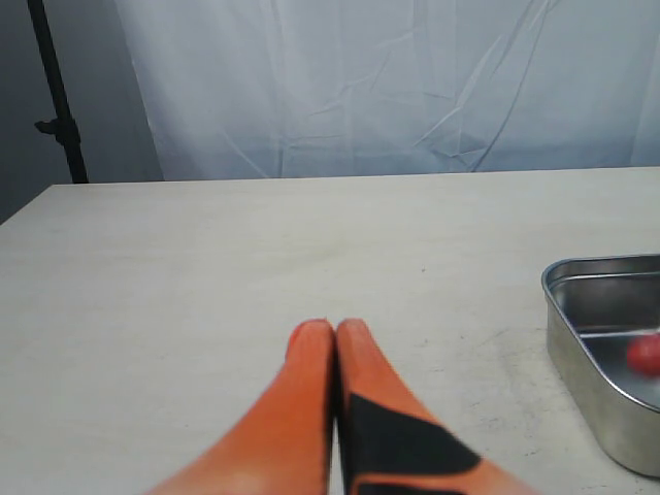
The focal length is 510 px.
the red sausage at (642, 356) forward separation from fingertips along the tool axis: 21.0 cm
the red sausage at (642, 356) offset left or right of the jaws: 22.4 cm right
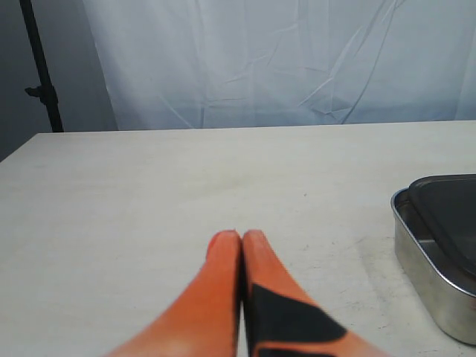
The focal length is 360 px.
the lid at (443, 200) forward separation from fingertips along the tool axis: 22.0 cm
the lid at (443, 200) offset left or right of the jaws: 19.7 cm right
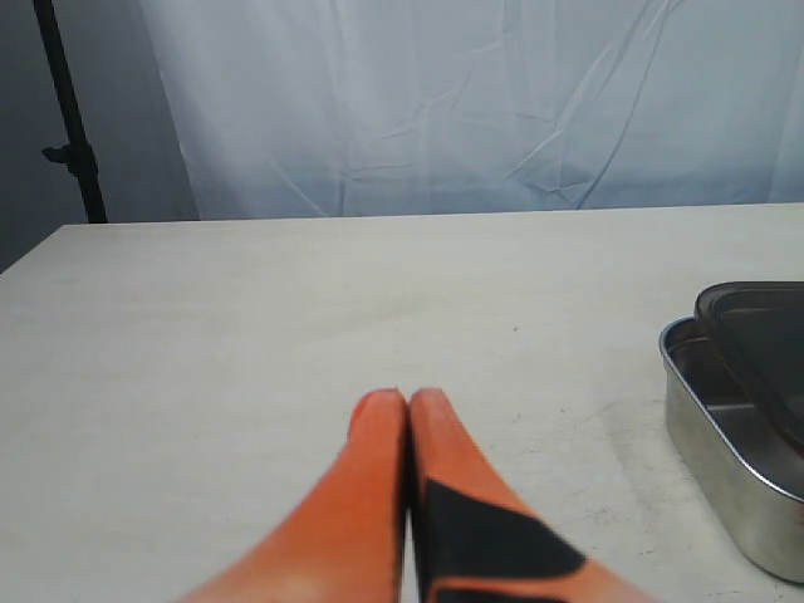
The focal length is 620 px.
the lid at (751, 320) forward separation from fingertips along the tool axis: 24.2 cm
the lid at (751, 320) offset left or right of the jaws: 21.0 cm right
